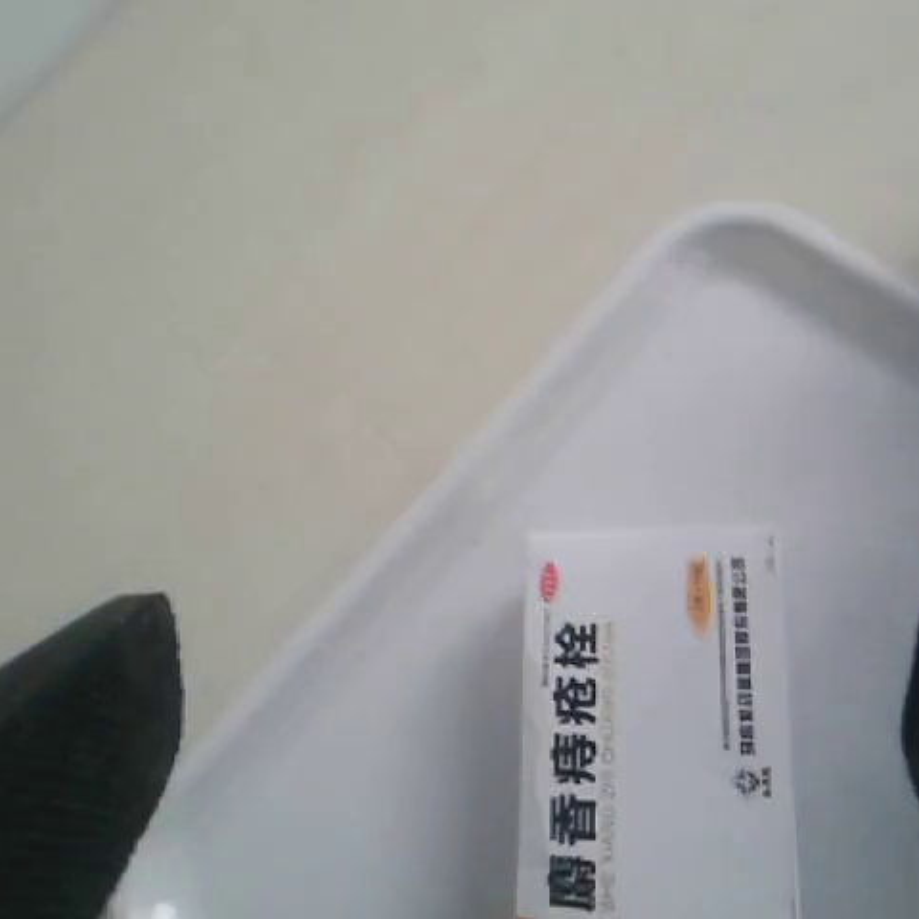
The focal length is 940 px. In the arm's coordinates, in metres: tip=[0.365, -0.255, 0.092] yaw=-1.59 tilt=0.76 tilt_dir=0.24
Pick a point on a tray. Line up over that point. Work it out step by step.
Tray: pixel (755, 378)
Spot straight below the gripper: (652, 717)
Error right in the image ≈ 0.027 m
Error up in the image ≈ 0.092 m
Image right, in the arm's axes = (cos(yaw), sin(yaw)) = (cos(-1.59), sin(-1.59)) = (-0.019, -1.000)
Image up, in the arm's axes = (-sin(yaw), cos(yaw)) = (1.000, -0.019)
Move = error right * image right + error up * image up = 0.027 * (-0.019, -1.000) + 0.092 * (1.000, -0.019) = (0.091, -0.029) m
Goal = tip + move = (0.365, -0.255) + (0.091, -0.029) = (0.456, -0.284) m
Length of the move = sqrt(0.091^2 + (-0.029)^2) = 0.096 m
Lined up before the move (within 0.02 m)? 0.096 >= 0.02, so no
